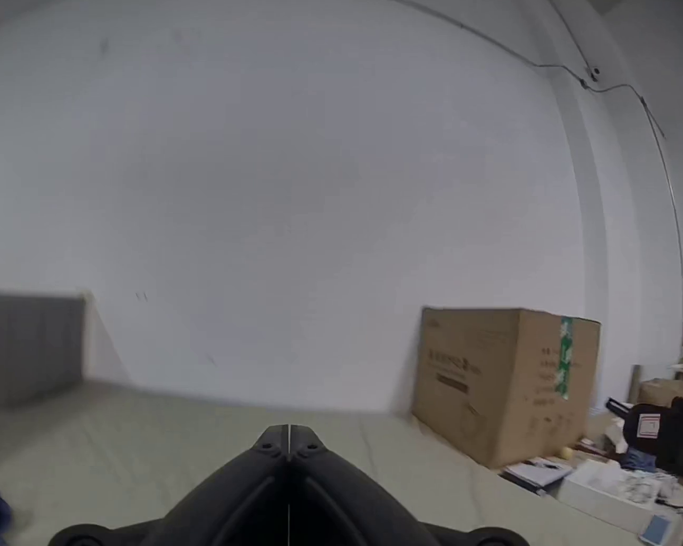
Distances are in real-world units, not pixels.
Operator: Please compute the straight-line distance between the point at column 429, row 216 and the point at column 344, row 101. Round it.
Robot: Roughly 0.7m in a straight line.
Operator: What's the camera depth reading for the point at column 342, row 288? Round it.
Robot: Depth: 1.3m.
Operator: Depth of the point at column 344, row 101 from the viewer? Round it.
Robot: Close to 1.4m.
Operator: The point at column 429, row 216 — depth? Round it.
Robot: Maybe 1.5m.
Operator: Distance from camera: which is greater, the point at column 539, row 169 or the point at column 340, row 148?
Robot: The point at column 539, row 169 is farther.
Operator: How far is the point at column 333, row 338 from where the picture was taken? Round it.
Robot: Estimated at 1.3m.
Operator: distance from camera to the point at column 63, row 228? Round it.
Robot: It's roughly 1.0m from the lens.
Operator: I'm wondering how far the point at column 539, row 169 is from the point at column 340, row 148. Round it.
Robot: Roughly 1.5m in a straight line.
